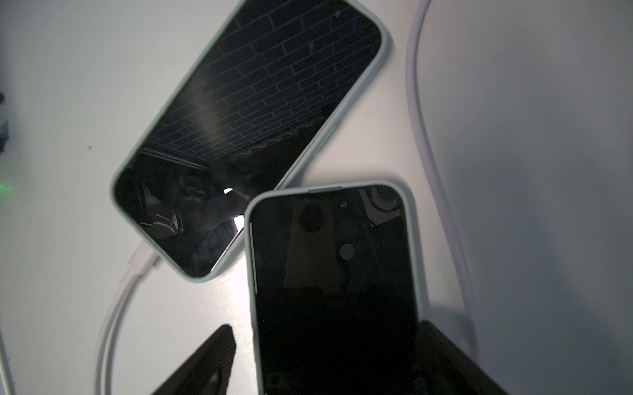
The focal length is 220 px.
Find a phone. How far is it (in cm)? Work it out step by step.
Position in the image: (262, 99)
Edges: (186, 76), (305, 165)
Apparent span = √((305 − 186)² + (165 − 76)²) = 149 px
True span ≈ 7.6 cm
Distance from the camera = focal length × true span / apparent span = 220 × 7.6 / 149 = 11.2 cm
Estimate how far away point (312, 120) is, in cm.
10.8
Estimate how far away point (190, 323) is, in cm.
11.6
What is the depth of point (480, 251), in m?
0.10
